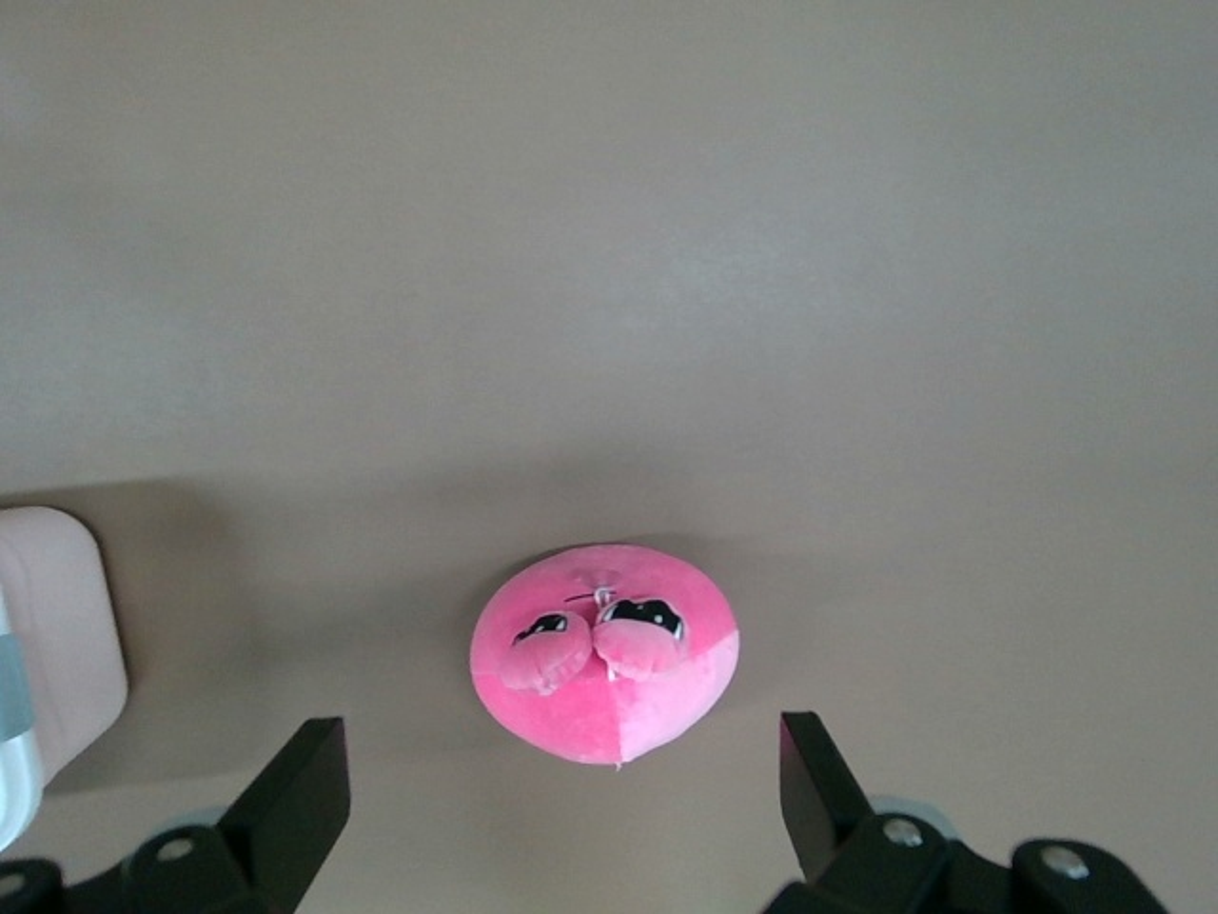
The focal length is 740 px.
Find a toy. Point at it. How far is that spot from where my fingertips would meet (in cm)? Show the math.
Where the fingertips would meet: pixel (565, 728), depth ≈ 16.4 cm
Toy: pixel (606, 646), depth ≈ 42.8 cm
Ahead = object depth − fingertip depth = 42.8 − 16.4 = 26.4 cm
Right of the fingertips ≈ 0.6 cm
Down from the fingertips ≈ 4.9 cm
Straight-line distance = √(ahead² + right² + down²) = √(26.4² + 0.6² + 4.9²) = 26.9 cm
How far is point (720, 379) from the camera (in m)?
0.579
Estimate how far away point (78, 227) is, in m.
0.566
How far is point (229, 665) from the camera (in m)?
0.613
